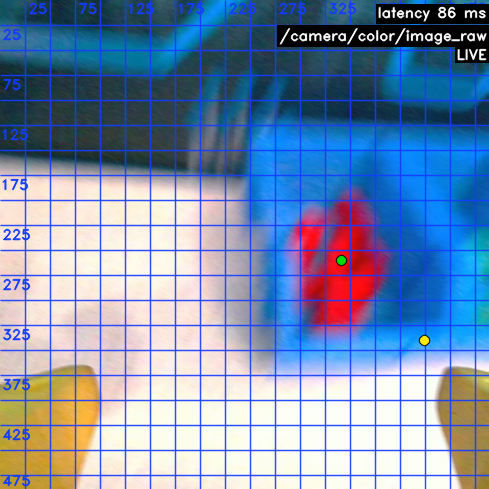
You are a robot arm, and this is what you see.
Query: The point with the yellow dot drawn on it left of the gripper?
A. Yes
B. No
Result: B
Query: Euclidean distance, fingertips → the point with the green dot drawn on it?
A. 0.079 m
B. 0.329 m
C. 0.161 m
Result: B
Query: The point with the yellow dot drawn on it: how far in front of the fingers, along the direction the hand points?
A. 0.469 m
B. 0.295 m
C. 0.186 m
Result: C
